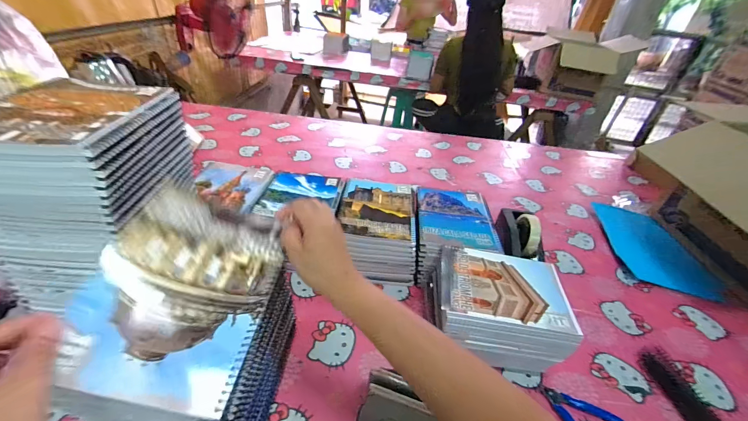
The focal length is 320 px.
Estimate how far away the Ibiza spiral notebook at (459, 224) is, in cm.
68.1
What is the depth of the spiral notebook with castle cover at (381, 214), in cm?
68.2
